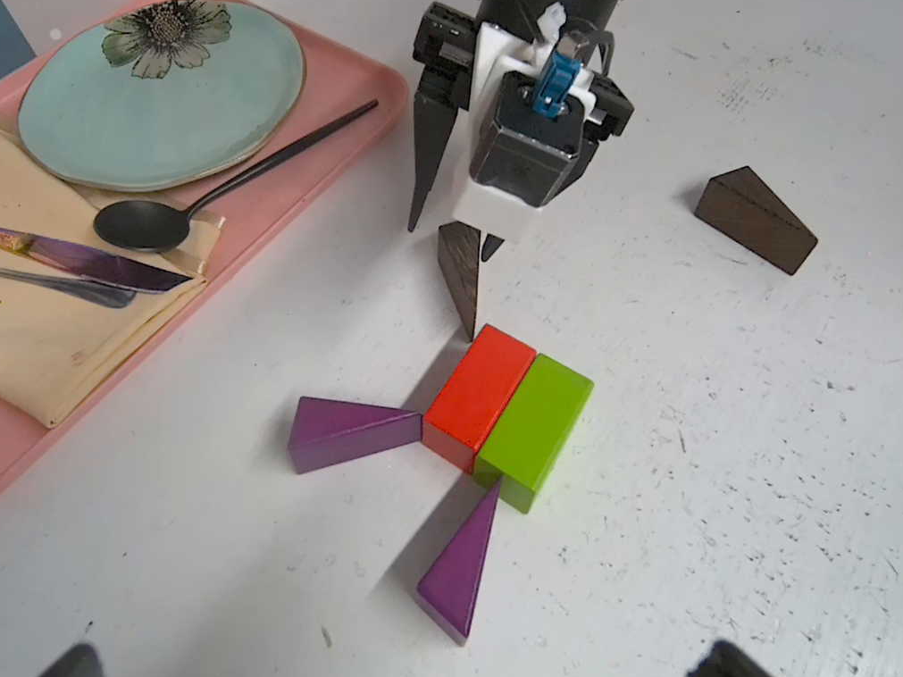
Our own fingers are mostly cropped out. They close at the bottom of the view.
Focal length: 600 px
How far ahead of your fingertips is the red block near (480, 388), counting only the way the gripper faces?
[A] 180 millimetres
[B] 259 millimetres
A
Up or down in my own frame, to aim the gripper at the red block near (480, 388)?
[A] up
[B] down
B
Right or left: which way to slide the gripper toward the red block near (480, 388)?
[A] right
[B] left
A
